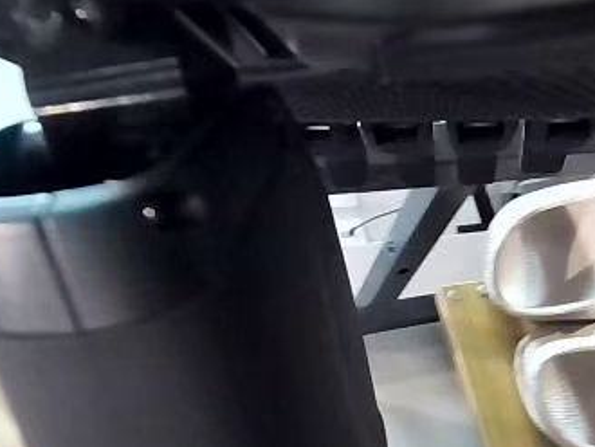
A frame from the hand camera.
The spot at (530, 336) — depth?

40 centimeters

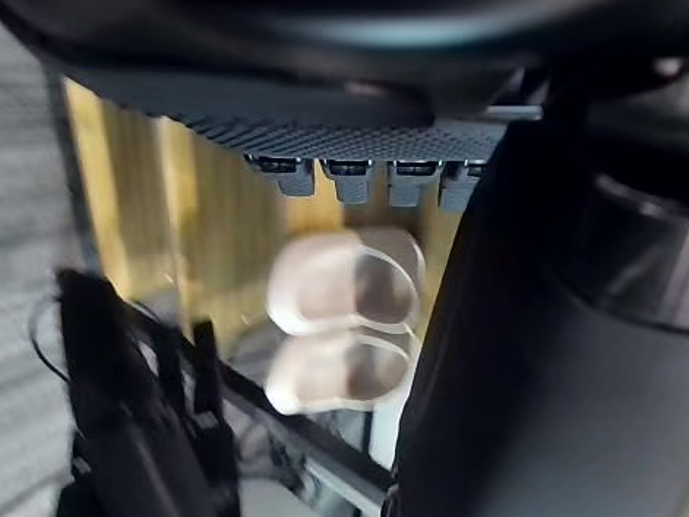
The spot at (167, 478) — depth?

16 centimeters

